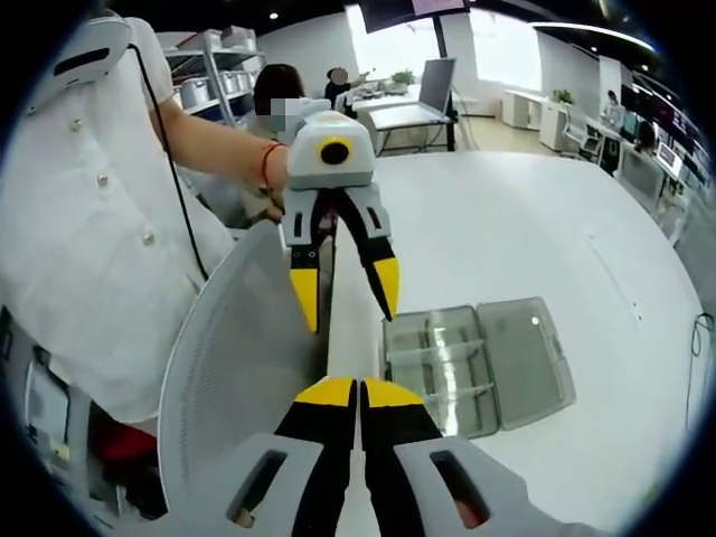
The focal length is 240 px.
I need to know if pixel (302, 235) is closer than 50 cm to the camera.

yep

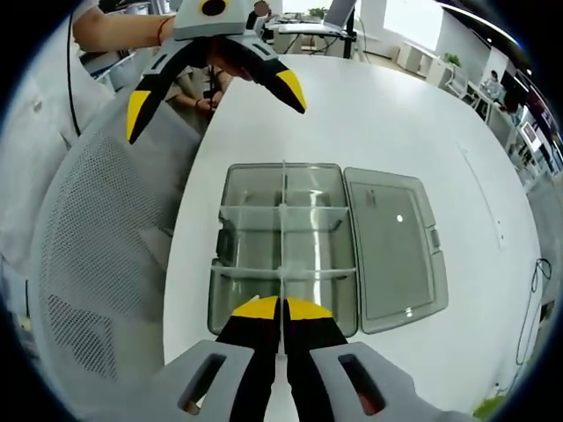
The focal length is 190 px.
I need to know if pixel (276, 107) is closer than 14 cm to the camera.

nope

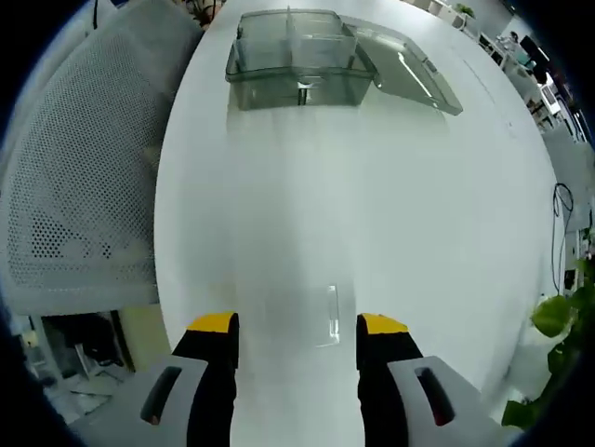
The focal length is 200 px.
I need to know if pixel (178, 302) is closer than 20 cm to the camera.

yep

